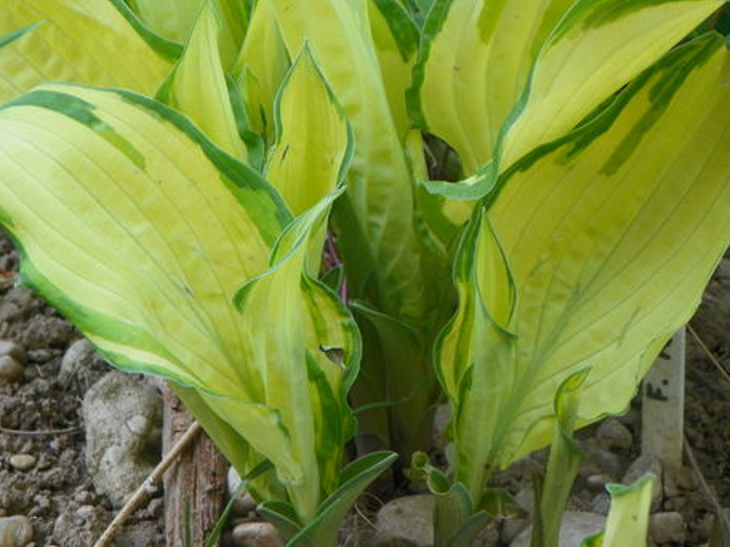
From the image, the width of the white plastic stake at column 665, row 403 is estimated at 20 millimeters.
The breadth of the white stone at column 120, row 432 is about 38 millimeters.
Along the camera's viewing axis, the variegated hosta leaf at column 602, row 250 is 818 millimeters out.
